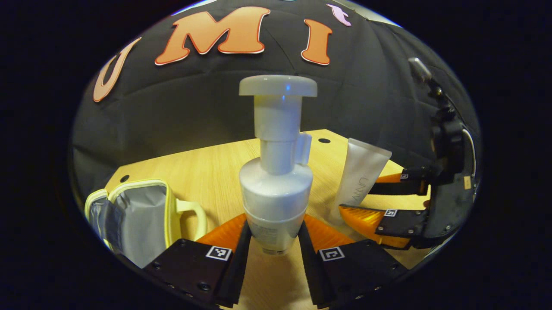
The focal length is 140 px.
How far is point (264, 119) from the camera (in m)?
0.067
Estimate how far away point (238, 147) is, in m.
0.513
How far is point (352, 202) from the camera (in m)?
0.176
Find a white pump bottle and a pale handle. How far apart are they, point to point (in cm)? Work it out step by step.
White pump bottle: pixel (277, 173), depth: about 7.9 cm
Pale handle: pixel (184, 206), depth: about 20.0 cm
Gap across the image: about 19.3 cm
Depth gap = 20.0 - 7.9 = 12.1 cm
Total distance = sqrt(gap across the image^2 + depth gap^2) = sqrt(19.3^2 + 12.1^2) = 22.8 cm
